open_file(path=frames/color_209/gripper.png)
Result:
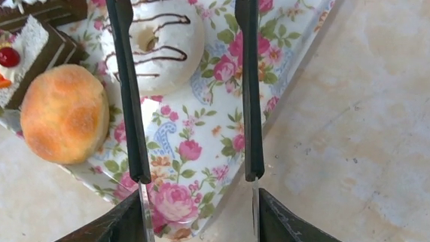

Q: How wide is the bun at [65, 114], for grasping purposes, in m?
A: 0.06 metres
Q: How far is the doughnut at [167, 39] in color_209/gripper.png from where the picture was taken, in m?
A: 0.20 metres
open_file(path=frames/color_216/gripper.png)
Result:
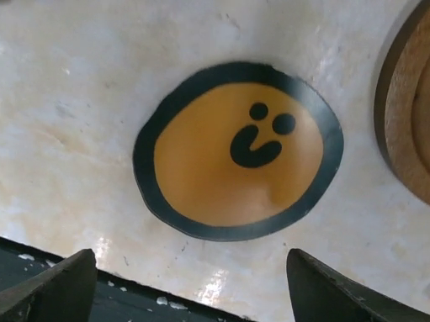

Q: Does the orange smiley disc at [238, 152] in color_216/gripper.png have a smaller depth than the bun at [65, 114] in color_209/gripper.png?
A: Yes
